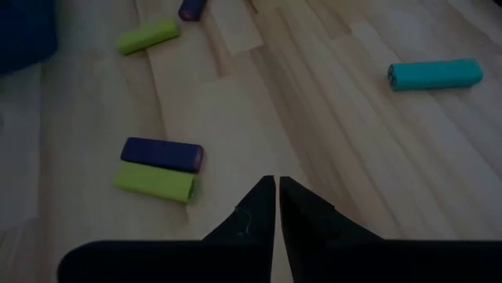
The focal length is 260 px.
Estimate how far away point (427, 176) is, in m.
0.212
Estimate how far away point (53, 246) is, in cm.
22.6
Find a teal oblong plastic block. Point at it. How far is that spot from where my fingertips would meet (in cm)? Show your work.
Where the fingertips would meet: at (277, 186), depth ≈ 10.9 cm
Teal oblong plastic block: at (420, 75), depth ≈ 23.7 cm
Forward = object depth − fingertip depth = 23.7 − 10.9 = 12.8 cm
Right of the fingertips ≈ 14.7 cm
Down from the fingertips ≈ -8.2 cm
Total distance = √(forward² + right² + down²) = √(12.8² + 14.7² + (-8.2)²) = 21.1 cm
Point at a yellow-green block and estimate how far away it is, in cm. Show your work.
Pixel: (158, 181)
Opposite edges: (152, 195), (158, 167)
Apparent size = √((158 − 152)² + (195 − 167)²) = 29 px
Actual size ≈ 2.5 cm
Depth = focal length × actual size ÷ apparent size = 260 × 2.5 ÷ 29 = 22.4 cm
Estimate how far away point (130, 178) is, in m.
0.229
